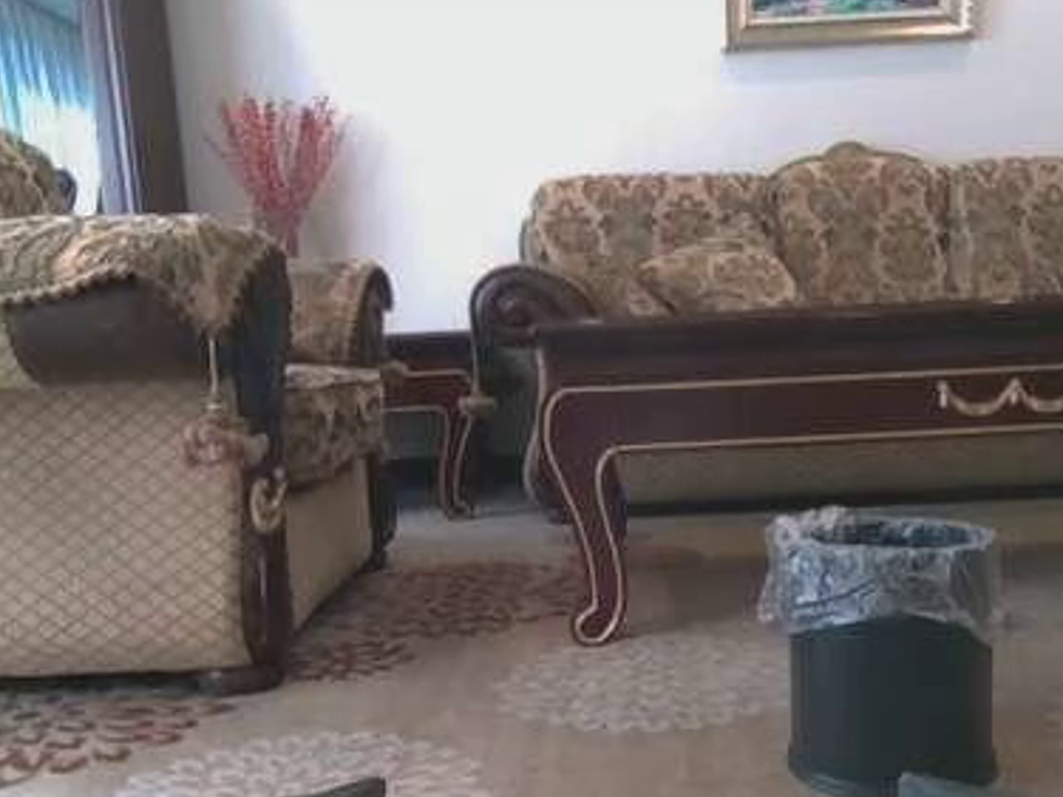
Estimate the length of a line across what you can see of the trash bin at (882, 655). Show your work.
Real span: about 19.8 cm
Opposite edges: (791, 654), (989, 657)
Span in pixels = sqrt((989 - 791)^2 + (657 - 654)^2) = 198 px
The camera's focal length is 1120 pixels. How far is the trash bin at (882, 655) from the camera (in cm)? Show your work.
Distance from the camera = focal length * real span / span in pixels = 1120 * 19.8 / 198 = 112.0 cm
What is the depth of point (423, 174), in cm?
366.8
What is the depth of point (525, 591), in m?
2.178
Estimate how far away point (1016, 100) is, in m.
3.586
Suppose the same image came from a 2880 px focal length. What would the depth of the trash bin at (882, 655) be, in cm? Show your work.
Distance from the camera = focal length * real span / span in pixels = 2880 * 19.8 / 198 = 288.0 cm
